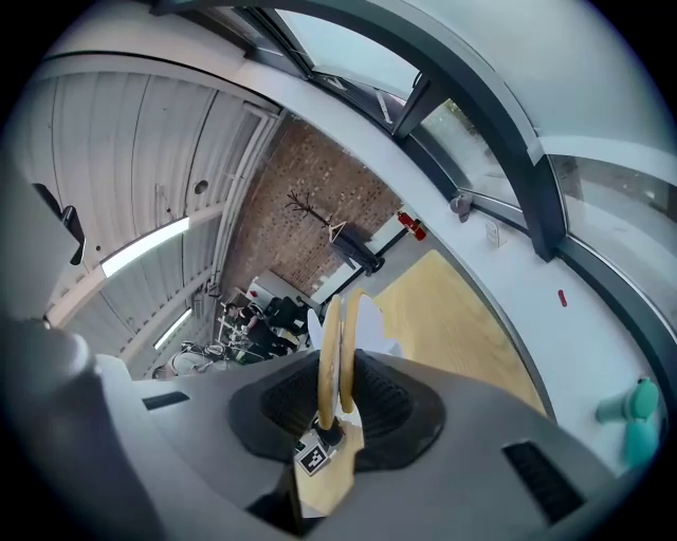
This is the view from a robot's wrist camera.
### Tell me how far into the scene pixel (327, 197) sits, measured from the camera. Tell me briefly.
Pixel (327, 197) appears at a camera distance of 238 cm.

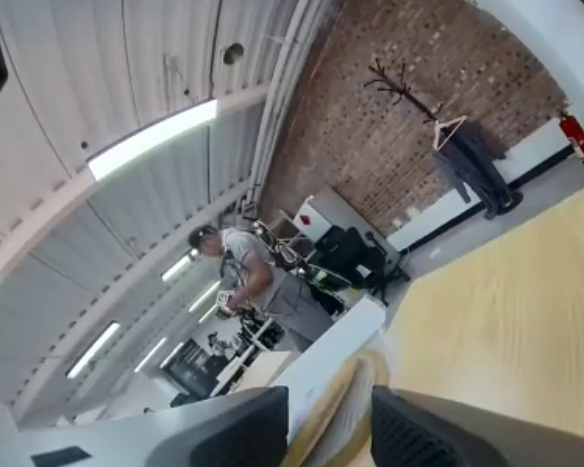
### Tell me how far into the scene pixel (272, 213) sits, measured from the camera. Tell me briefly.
Pixel (272, 213) appears at a camera distance of 494 cm.

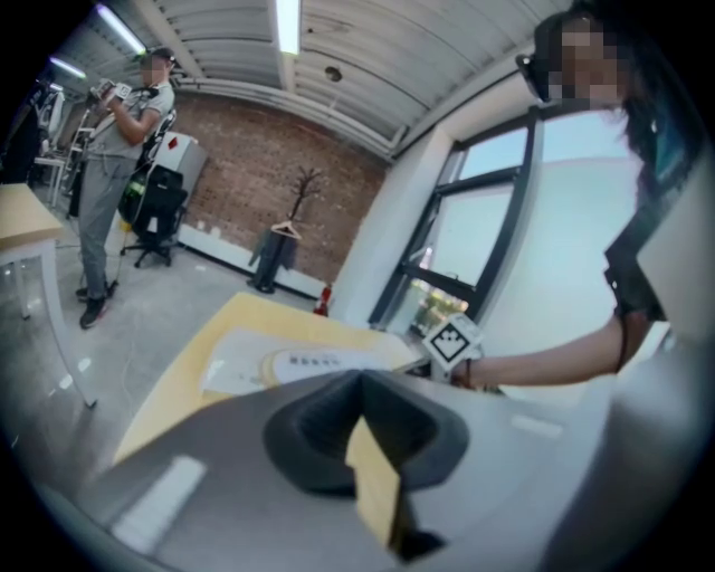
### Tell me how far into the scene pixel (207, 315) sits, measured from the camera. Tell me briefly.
Pixel (207, 315) appears at a camera distance of 119 cm.

